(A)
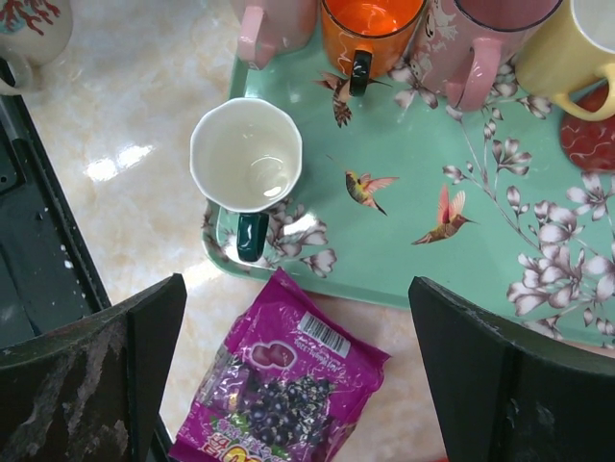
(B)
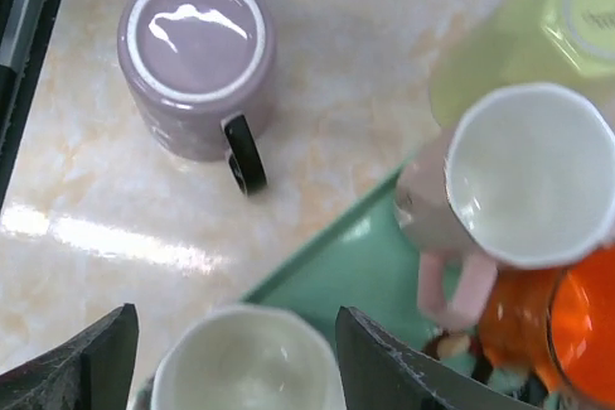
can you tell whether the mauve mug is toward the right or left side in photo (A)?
right
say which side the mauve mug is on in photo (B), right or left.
left
